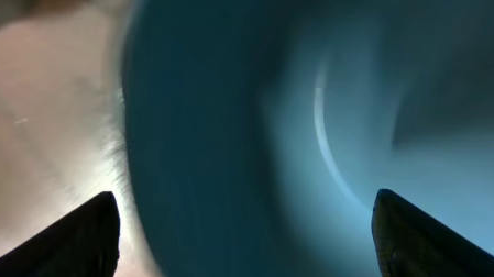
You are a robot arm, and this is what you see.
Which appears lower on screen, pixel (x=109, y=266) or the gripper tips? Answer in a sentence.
Pixel (x=109, y=266) is lower in the image.

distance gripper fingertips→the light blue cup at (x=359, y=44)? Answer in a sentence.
From the fingertips, the distance to the light blue cup at (x=359, y=44) comes to 64mm.

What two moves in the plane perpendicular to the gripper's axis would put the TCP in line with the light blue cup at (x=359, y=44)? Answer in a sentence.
The sideways and vertical offset from the gripper's axis to the light blue cup at (x=359, y=44) is 38mm to the right and 38mm up.

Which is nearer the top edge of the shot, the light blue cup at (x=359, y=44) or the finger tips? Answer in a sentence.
The light blue cup at (x=359, y=44) is nearer the top of the shot than the finger tips.

